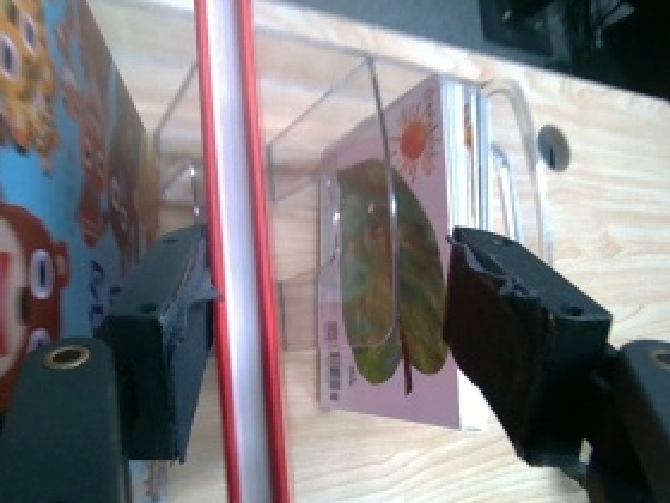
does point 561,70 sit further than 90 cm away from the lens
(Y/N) Y
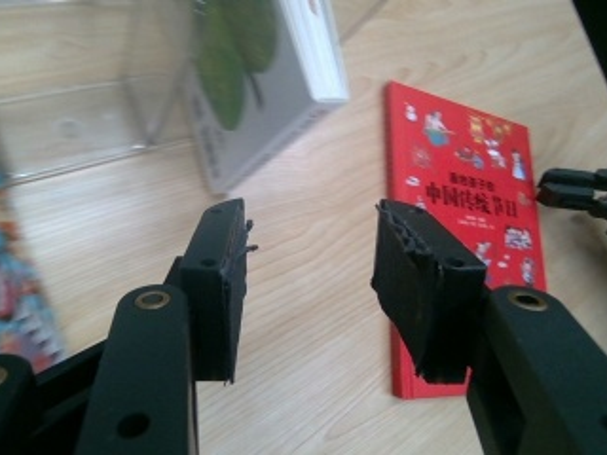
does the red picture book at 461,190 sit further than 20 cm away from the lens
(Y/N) Y
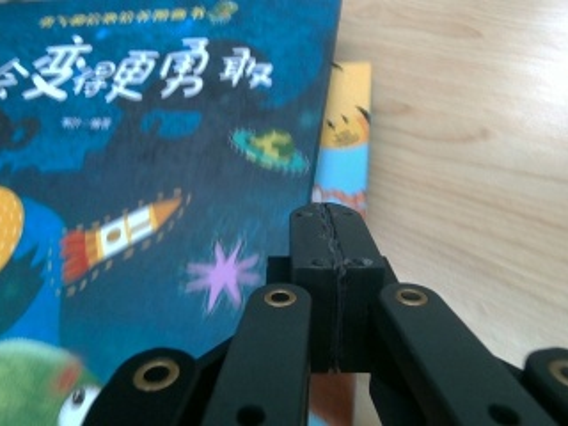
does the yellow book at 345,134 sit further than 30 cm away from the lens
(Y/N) N
